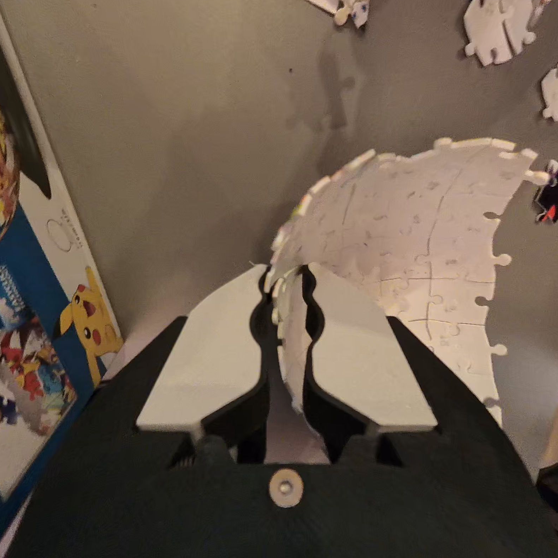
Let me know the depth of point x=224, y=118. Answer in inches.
The depth is 5.4 in.
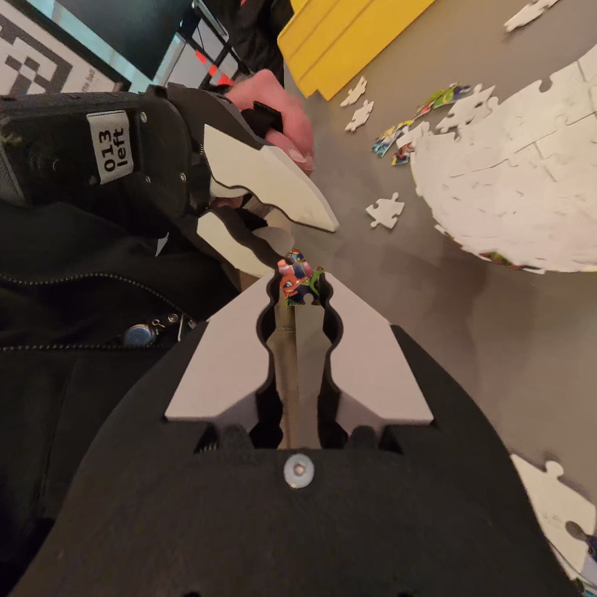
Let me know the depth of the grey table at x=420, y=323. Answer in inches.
The depth is 7.0 in.
